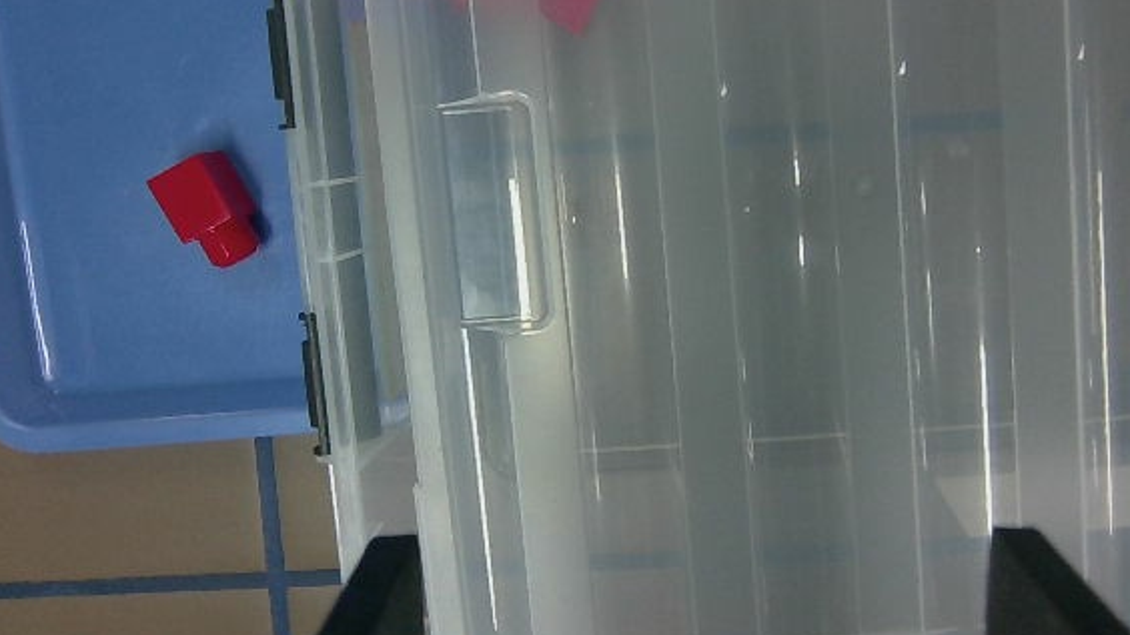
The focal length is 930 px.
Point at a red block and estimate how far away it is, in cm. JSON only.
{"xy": [205, 199], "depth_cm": 47.1}
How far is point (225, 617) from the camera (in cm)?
53.1
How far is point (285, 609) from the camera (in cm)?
53.0
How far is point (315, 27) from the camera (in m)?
0.319
